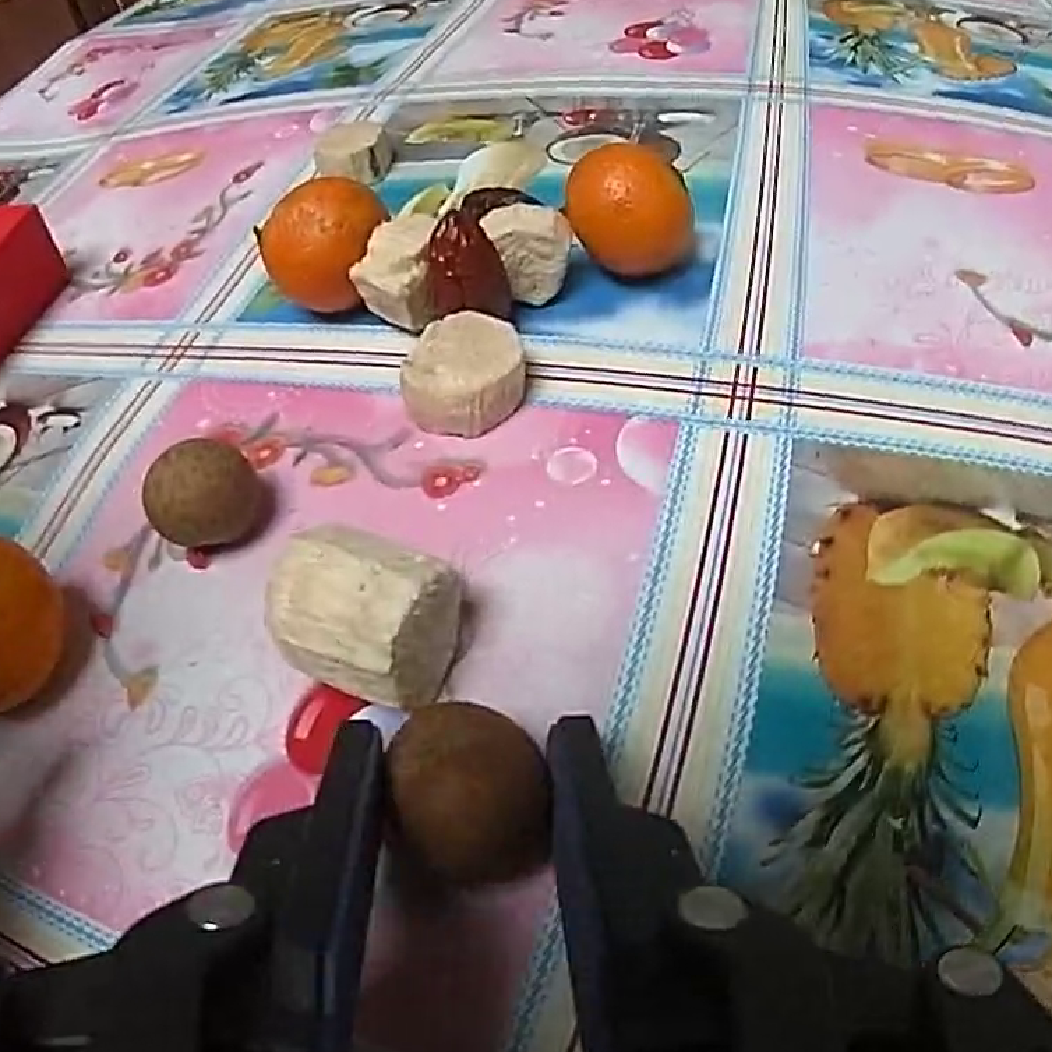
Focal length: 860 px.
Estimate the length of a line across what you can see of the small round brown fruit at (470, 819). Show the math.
True size ≈ 2.7 cm
Edges: (468, 701), (472, 890)
Size in the image = √((472 - 468)² + (890 - 701)²) = 189 px
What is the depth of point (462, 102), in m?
0.276
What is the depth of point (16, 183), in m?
0.341
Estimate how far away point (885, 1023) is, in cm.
6.2
